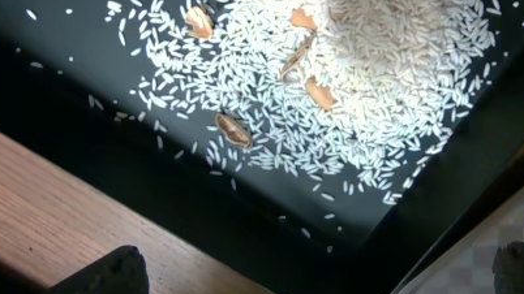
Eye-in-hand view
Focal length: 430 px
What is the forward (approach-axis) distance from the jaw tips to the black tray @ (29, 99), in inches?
4.6

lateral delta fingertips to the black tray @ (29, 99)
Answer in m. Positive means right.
-0.140

